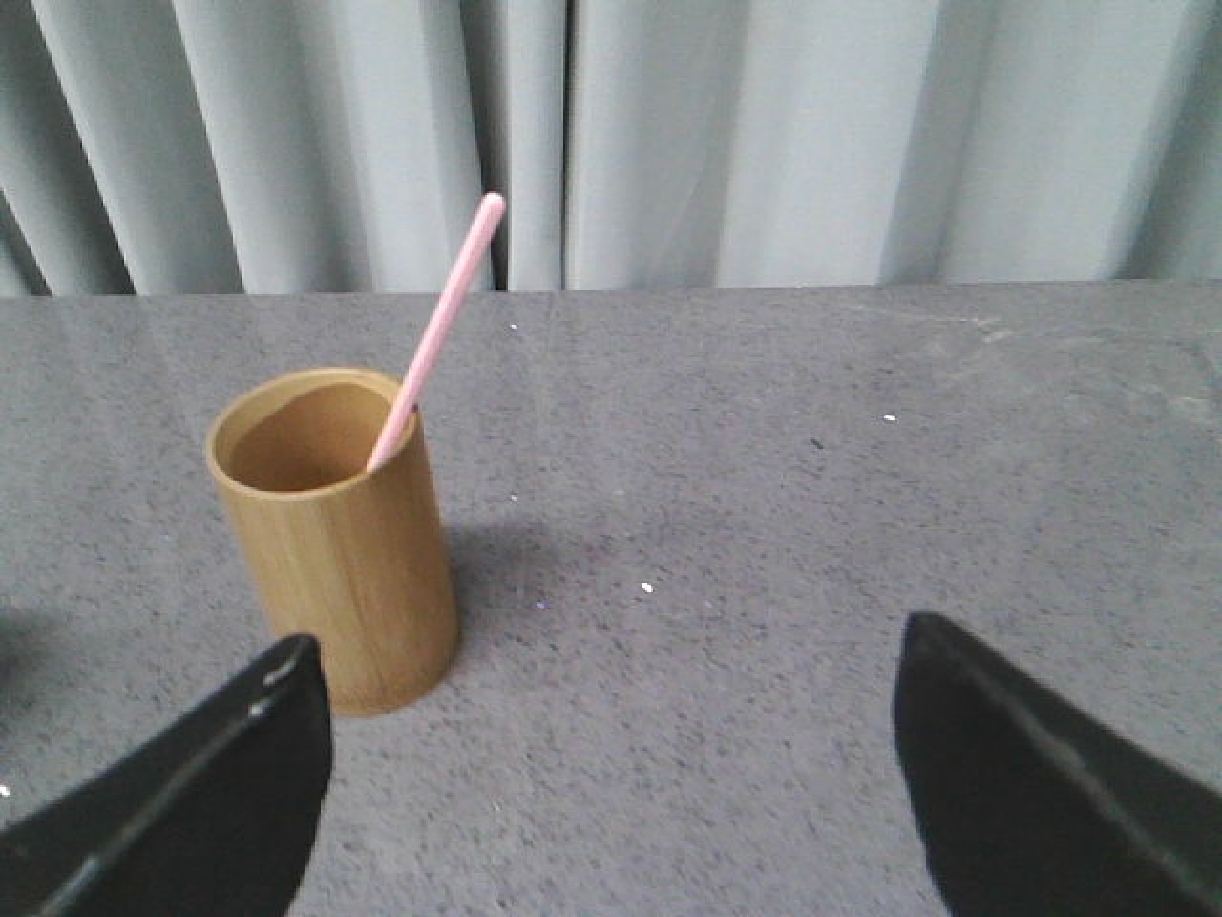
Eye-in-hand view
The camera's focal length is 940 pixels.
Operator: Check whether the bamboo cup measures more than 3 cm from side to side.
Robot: Yep.
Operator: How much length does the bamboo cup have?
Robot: 14.8 cm.
